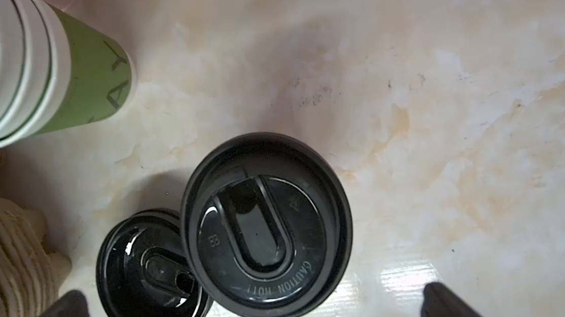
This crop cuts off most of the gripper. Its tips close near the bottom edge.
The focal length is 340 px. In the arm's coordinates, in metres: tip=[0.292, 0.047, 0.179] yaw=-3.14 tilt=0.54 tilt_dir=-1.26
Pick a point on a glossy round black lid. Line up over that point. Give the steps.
Glossy round black lid: pixel (266, 228)
Spot straight below the gripper: (282, 235)
Error right in the image ≈ -0.008 m
Error up in the image ≈ 0.003 m
Image right, in the arm's axes = (cos(yaw), sin(yaw)) = (cos(-3.14), sin(-3.14)) = (-1.000, -0.002)
Image up, in the arm's axes = (-sin(yaw), cos(yaw)) = (0.002, -1.000)
Move = error right * image right + error up * image up = -0.008 * (-1.000, -0.002) + 0.003 * (0.002, -1.000) = (0.008, -0.003) m
Target = tip + move = (0.292, 0.047) + (0.008, -0.003) = (0.300, 0.044) m
Length of the move = sqrt(0.008^2 + (-0.003)^2) = 0.009 m
Already lined up (within 0.02 m)? 0.009 < 0.02, so yes
